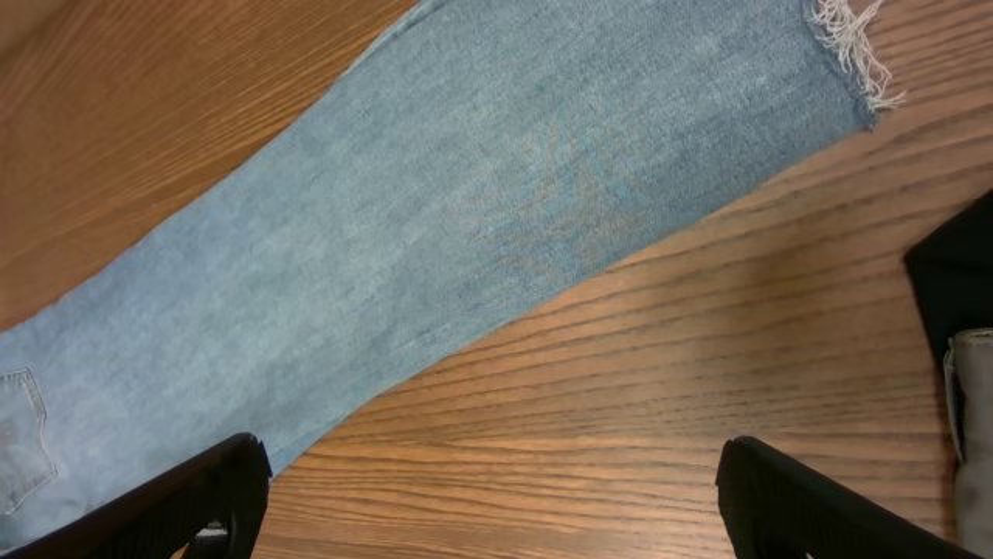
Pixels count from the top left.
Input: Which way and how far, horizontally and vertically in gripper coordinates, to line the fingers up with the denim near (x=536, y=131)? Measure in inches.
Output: It's 0.8 inches right and 1.3 inches up in the gripper's frame.
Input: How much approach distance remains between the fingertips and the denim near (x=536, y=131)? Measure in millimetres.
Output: Still 186 millimetres.
